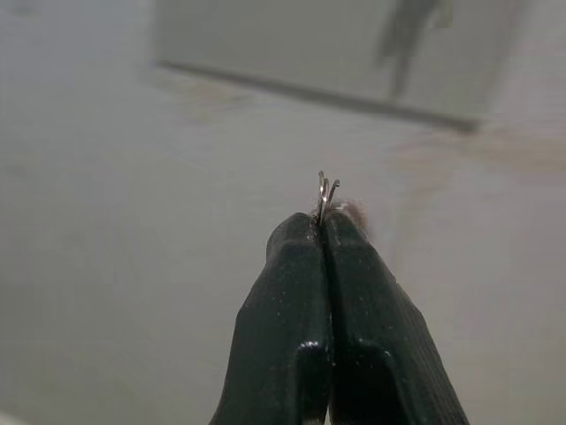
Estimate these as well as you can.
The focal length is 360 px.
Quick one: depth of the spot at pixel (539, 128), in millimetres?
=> 257mm.
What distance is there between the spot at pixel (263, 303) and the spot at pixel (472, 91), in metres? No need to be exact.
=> 0.26m.
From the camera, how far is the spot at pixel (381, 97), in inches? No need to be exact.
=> 11in.
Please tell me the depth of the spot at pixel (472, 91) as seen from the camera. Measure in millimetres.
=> 257mm.
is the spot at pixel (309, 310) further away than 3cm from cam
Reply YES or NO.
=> YES.
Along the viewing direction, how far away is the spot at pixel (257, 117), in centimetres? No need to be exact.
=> 31cm.
